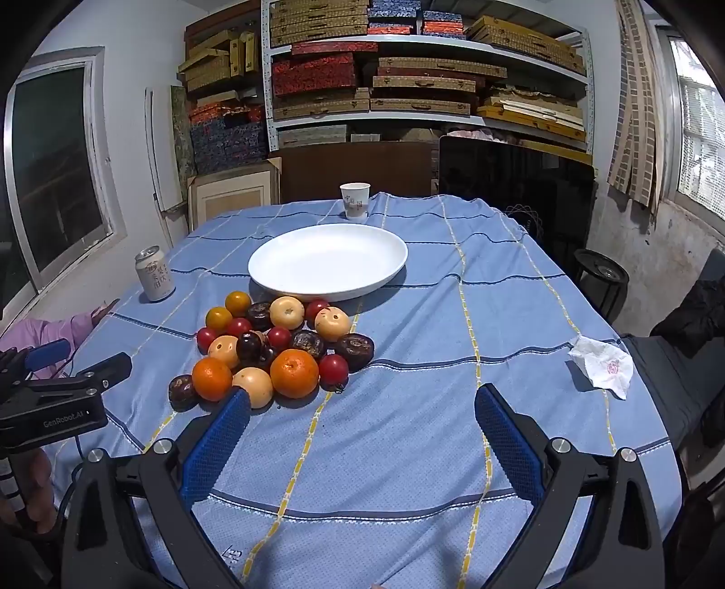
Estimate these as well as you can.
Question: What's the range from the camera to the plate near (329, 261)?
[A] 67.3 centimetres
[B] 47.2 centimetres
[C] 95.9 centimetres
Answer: B

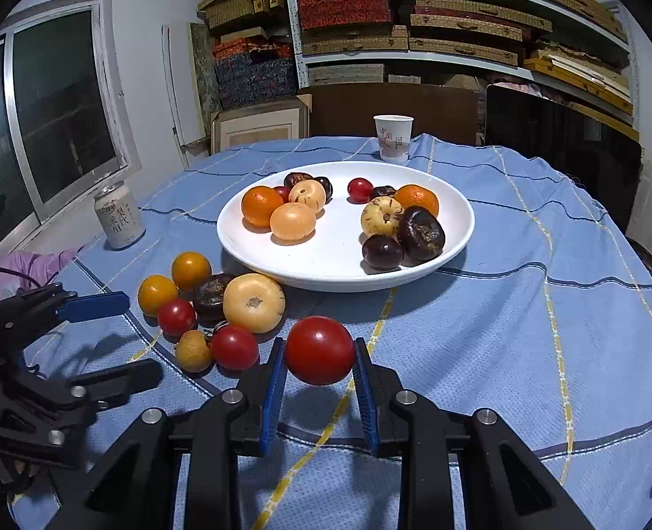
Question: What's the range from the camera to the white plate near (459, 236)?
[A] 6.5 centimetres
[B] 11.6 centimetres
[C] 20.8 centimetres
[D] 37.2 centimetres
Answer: C

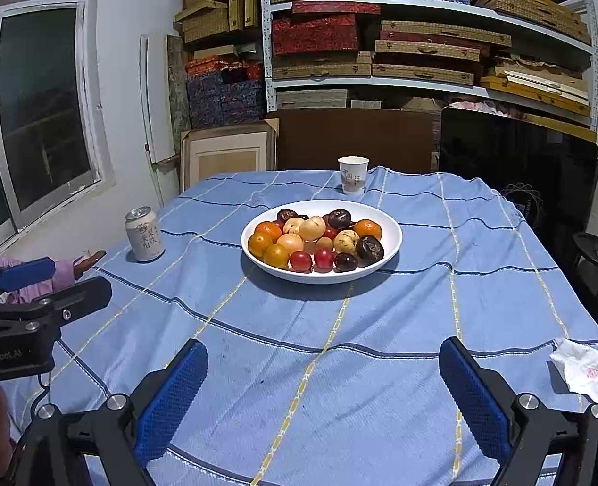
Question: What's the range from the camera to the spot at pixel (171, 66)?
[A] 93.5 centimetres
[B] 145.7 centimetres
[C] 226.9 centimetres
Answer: B

